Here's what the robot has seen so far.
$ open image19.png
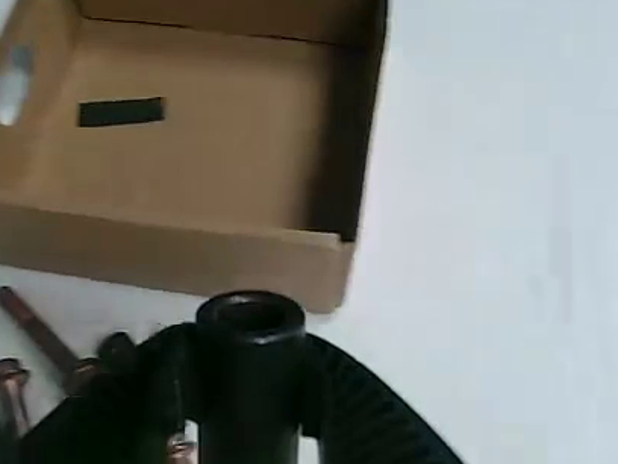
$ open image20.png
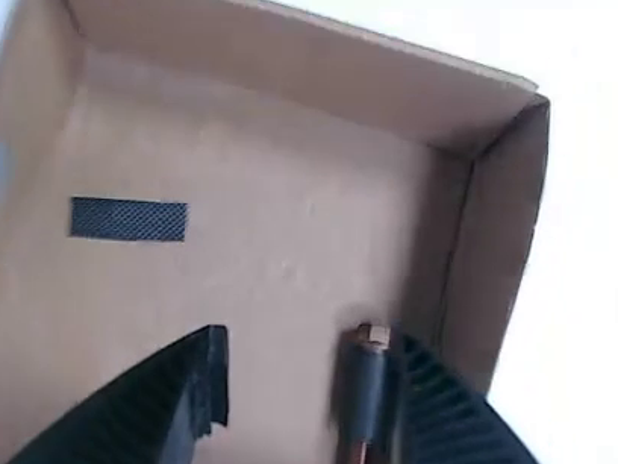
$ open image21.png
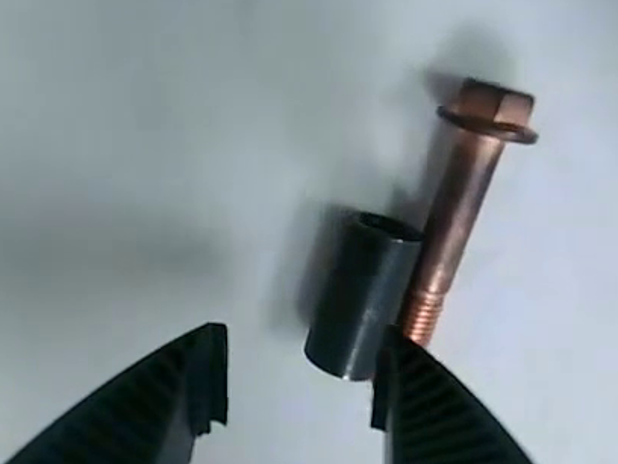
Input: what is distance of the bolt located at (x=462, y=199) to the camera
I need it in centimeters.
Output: 14.5 centimeters
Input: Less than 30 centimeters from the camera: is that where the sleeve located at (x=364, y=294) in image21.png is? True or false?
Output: true
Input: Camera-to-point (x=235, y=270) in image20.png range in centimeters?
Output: 28.4 centimeters
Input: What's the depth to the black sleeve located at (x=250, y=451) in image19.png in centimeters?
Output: 13.2 centimeters
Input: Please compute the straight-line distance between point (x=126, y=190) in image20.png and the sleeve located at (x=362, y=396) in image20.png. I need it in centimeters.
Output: 13.0 centimeters
